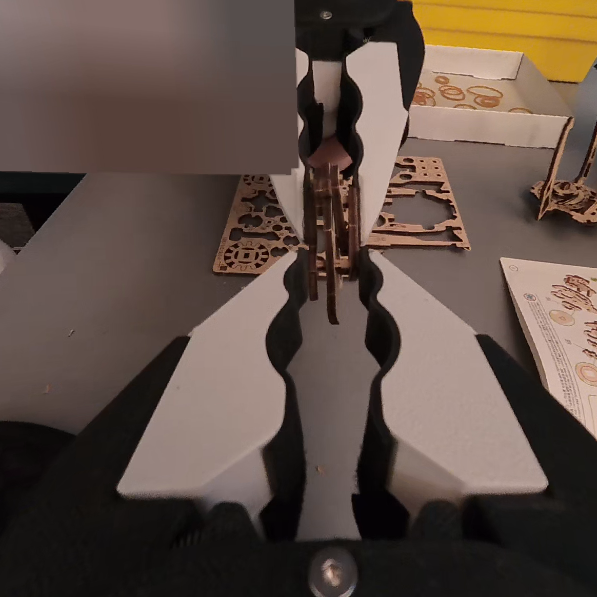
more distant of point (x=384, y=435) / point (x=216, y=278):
Point (x=216, y=278)
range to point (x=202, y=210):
33.2 centimetres
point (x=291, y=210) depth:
16.8 centimetres
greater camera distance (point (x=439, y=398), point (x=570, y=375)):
Point (x=570, y=375)
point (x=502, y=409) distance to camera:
7.3 centimetres
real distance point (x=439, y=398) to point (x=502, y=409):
1.1 centimetres
